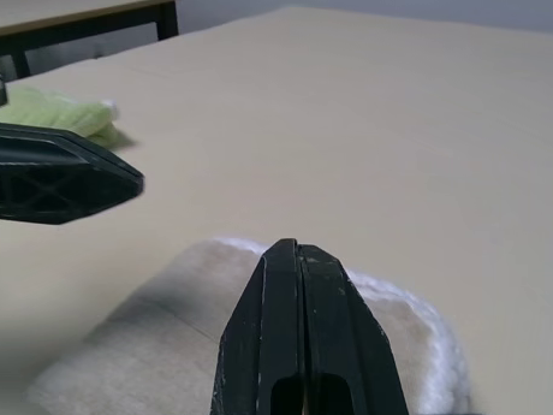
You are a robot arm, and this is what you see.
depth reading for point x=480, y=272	297 mm
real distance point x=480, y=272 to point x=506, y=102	330 mm
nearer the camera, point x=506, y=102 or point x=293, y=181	point x=293, y=181
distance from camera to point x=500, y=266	302 mm
